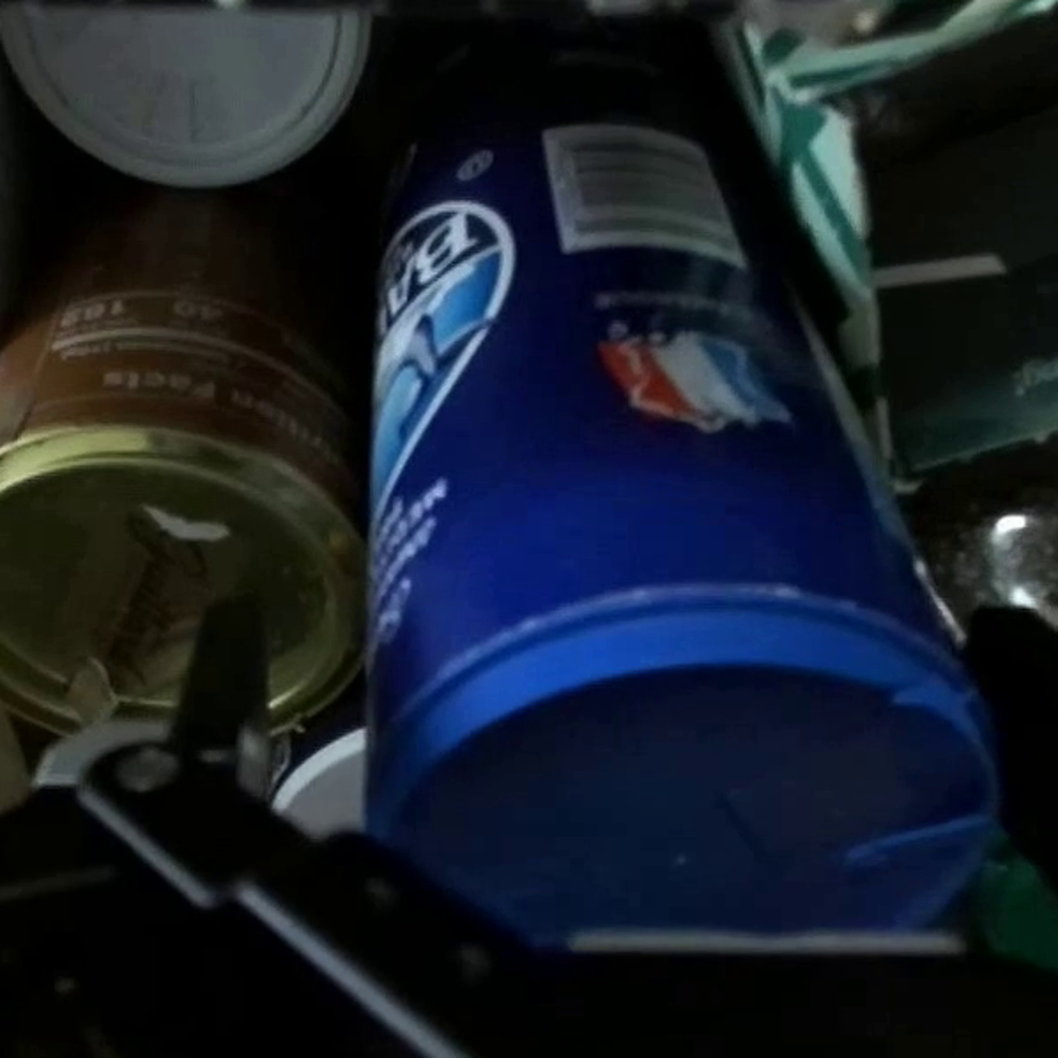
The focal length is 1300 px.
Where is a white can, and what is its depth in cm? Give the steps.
Position in the image: (195, 92)
Endpoints: (28, 93), (348, 102)
Size in the image = √((348 − 28)² + (102 − 93)²) = 320 px
Actual size ≈ 5.8 cm
Distance = focal length × actual size / size in the image = 1300 × 5.8 / 320 = 23.6 cm
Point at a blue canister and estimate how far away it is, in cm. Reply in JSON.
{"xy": [676, 752], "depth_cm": 13.7}
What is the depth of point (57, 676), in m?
0.236
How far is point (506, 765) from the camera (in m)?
0.139
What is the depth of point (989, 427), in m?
0.197
